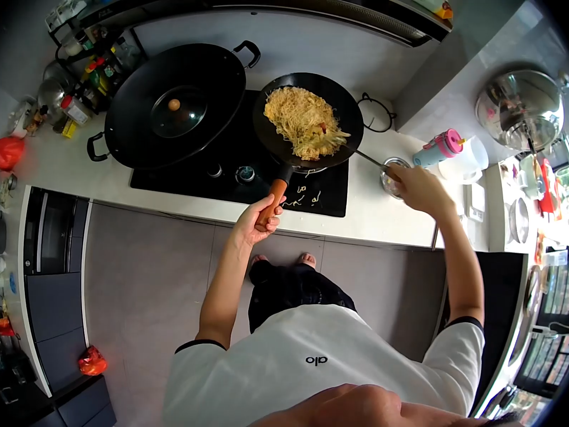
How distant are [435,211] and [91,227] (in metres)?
1.963

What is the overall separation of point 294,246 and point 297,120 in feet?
3.113

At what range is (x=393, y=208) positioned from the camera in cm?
71.0

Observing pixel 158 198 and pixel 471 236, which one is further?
pixel 471 236

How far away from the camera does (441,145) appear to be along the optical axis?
0.566 meters

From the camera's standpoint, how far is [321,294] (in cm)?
53.1

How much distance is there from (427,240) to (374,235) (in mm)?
251

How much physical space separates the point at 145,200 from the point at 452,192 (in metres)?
1.293

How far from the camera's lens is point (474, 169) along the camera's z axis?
56.7cm

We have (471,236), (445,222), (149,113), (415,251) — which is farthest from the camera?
(415,251)

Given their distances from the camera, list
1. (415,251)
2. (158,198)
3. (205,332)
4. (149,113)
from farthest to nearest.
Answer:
(415,251) > (158,198) > (149,113) > (205,332)

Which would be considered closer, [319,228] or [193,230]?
[319,228]

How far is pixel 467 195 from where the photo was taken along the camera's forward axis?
742 mm

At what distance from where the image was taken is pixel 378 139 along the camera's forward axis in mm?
768

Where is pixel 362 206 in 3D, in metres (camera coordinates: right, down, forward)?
(0.262, -0.022, 0.699)

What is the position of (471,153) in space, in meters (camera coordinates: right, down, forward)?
(0.684, -0.215, 0.556)

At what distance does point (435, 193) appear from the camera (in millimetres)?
289

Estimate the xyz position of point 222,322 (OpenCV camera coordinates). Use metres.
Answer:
(-0.123, 0.221, 0.393)

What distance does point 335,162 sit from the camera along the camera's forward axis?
616 mm

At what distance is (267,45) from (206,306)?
84.9cm

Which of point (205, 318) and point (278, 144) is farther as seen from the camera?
point (278, 144)

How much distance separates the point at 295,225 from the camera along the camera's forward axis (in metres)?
0.654

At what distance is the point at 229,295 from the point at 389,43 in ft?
3.566
